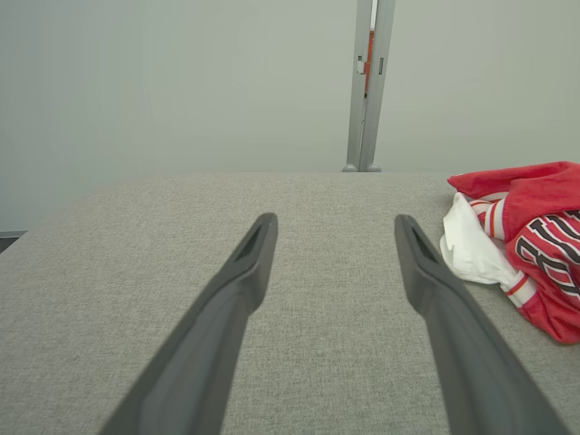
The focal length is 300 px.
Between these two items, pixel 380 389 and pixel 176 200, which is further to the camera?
pixel 176 200

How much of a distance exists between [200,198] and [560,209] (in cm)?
36.9

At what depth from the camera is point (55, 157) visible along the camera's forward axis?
2.514ft

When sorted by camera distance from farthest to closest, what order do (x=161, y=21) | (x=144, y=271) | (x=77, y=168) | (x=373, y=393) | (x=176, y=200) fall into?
1. (x=77, y=168)
2. (x=161, y=21)
3. (x=176, y=200)
4. (x=144, y=271)
5. (x=373, y=393)

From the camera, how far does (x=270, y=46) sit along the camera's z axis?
24.64 inches

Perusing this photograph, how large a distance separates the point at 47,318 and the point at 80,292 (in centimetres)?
2.8

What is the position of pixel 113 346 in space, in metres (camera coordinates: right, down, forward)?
(-0.122, 0.090, 0.220)

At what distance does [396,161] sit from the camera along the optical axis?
2.533ft

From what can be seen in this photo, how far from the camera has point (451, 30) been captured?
59.2cm

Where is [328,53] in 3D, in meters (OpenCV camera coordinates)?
(0.086, -0.363, 0.630)

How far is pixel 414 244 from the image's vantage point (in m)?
0.085

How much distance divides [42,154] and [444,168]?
3.372 feet

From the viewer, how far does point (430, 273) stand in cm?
7.4

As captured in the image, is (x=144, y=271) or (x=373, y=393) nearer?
(x=373, y=393)

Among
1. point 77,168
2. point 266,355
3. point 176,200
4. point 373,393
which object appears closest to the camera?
point 373,393

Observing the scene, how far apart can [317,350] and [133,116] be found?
71.0 cm

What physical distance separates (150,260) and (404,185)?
0.317 meters

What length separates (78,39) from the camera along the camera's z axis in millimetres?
623

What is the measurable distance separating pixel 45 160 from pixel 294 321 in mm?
836

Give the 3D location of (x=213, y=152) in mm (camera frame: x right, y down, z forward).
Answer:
(-188, -164, 759)

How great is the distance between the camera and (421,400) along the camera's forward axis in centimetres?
17.4

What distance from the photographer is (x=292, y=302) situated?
236 mm

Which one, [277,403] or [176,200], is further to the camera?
[176,200]
